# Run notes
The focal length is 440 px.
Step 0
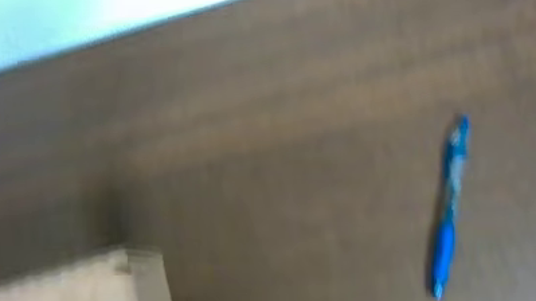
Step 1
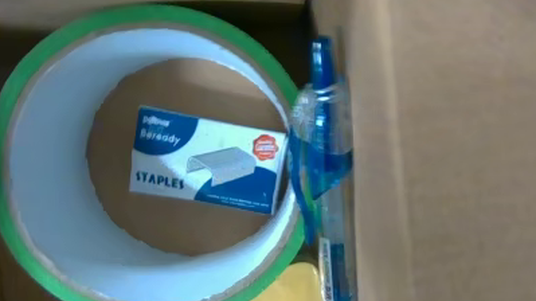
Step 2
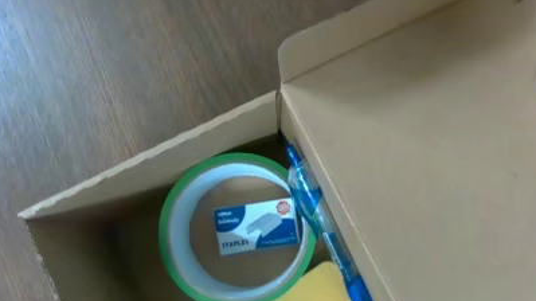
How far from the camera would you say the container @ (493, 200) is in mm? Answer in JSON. {"estimate_mm": 200}
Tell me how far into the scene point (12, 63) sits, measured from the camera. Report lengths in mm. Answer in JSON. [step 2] {"estimate_mm": 330}
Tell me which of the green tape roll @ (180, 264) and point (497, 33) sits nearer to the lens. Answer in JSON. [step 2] {"estimate": "point (497, 33)"}
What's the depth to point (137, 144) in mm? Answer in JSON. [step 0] {"estimate_mm": 410}
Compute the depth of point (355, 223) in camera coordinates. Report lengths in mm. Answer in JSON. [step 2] {"estimate_mm": 201}
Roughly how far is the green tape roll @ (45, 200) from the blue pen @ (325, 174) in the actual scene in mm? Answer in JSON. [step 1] {"estimate_mm": 84}
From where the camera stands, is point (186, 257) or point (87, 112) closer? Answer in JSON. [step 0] {"estimate": "point (186, 257)"}
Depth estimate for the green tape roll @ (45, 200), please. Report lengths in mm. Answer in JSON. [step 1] {"estimate_mm": 134}
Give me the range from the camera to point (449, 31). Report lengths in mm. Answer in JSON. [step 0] {"estimate_mm": 360}
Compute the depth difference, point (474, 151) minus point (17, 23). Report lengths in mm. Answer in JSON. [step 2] {"estimate_mm": -130}
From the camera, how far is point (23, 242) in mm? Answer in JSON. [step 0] {"estimate_mm": 417}
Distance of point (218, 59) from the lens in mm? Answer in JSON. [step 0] {"estimate_mm": 409}
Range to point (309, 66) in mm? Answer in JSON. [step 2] {"estimate_mm": 210}
